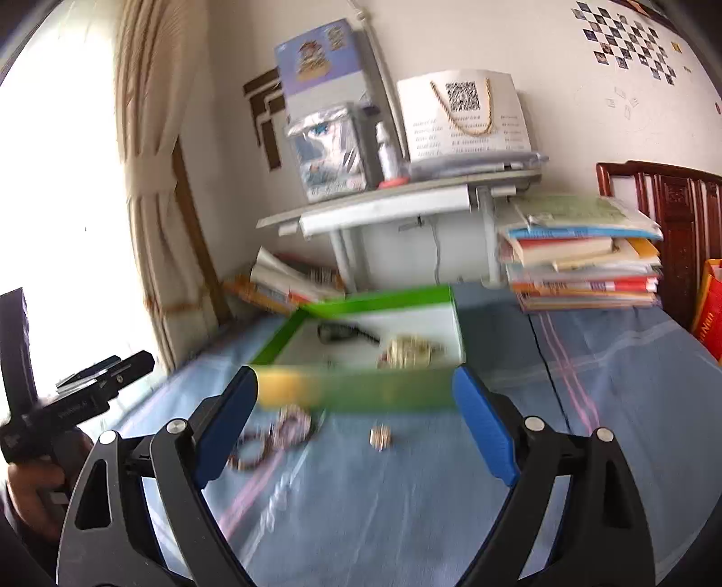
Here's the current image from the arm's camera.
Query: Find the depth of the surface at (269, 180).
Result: around 27.5 in
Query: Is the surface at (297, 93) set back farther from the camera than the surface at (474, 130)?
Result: yes
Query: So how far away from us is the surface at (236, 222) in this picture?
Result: around 28.9 in
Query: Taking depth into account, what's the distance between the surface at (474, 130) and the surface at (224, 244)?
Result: around 25.9 in
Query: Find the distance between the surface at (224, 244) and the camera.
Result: around 27.0 in
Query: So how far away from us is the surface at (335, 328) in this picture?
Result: around 19.5 in
